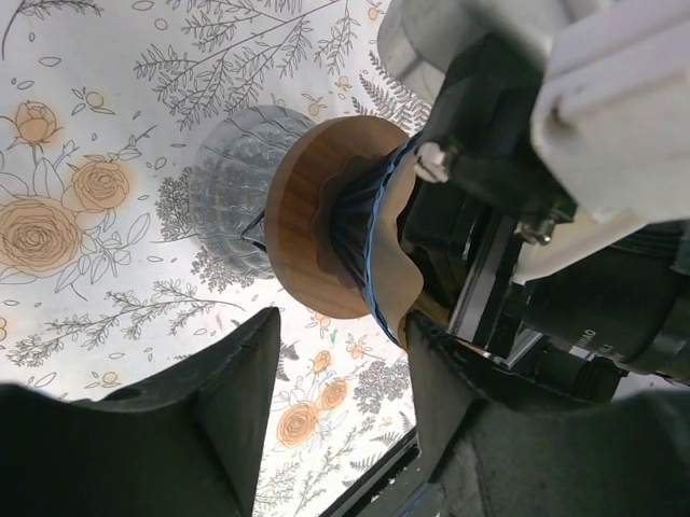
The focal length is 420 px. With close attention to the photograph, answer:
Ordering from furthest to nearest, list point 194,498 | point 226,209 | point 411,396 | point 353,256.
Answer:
point 411,396 → point 226,209 → point 353,256 → point 194,498

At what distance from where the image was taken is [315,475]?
0.382 metres

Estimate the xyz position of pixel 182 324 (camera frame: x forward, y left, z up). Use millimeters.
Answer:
(273, 107, -41)

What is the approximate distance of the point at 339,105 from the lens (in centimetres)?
31.0

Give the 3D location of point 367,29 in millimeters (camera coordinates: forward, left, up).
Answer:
(311, -15, 173)

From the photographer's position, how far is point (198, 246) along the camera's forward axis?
0.879 ft

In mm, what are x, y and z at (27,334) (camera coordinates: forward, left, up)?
(221, 169, -38)

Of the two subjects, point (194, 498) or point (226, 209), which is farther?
point (226, 209)

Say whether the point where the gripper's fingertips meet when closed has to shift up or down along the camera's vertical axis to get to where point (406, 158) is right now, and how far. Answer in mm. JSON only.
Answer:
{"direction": "up", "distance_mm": 57}

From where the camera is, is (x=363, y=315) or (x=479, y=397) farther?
(x=363, y=315)

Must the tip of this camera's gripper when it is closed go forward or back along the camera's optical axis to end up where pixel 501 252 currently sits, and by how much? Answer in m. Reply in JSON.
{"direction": "back", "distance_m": 0.049}

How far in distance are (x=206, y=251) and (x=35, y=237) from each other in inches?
3.58

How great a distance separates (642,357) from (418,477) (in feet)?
1.435

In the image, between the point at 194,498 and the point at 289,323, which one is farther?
the point at 289,323

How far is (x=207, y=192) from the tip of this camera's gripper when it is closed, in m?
0.156

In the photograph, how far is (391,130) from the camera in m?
0.205

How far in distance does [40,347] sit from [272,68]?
21.4 centimetres

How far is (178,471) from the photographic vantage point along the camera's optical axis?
60 millimetres

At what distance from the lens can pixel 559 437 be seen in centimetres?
4.6

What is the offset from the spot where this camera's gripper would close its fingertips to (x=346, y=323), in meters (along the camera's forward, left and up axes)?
(0.215, -0.002, -0.034)

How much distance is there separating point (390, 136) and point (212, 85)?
0.121m

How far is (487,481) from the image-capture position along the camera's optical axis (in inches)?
2.50

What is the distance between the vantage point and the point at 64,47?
20.4 cm

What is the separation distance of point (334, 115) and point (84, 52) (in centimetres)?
15.9

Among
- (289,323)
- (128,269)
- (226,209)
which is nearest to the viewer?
(128,269)

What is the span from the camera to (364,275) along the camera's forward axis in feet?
0.477

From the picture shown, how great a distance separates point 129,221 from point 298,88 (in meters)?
0.140
